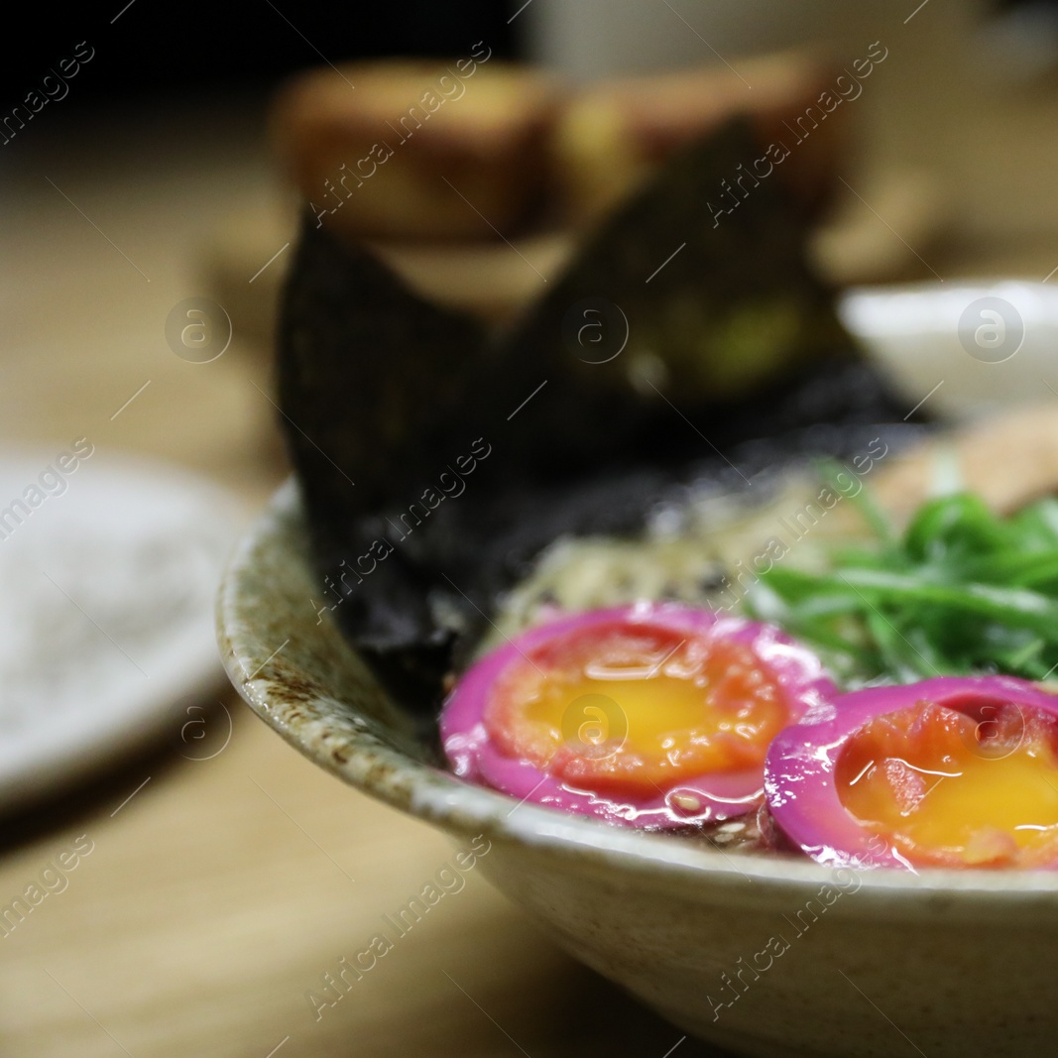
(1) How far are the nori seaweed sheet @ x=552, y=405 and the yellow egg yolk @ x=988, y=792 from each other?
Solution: ~5.0 inches
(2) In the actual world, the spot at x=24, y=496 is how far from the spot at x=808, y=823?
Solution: ~7.9 inches
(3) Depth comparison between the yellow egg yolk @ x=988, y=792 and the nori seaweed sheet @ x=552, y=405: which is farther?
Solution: The nori seaweed sheet
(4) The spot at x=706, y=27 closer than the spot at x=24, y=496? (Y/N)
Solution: N
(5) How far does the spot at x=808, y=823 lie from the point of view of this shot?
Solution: ~8.7 inches
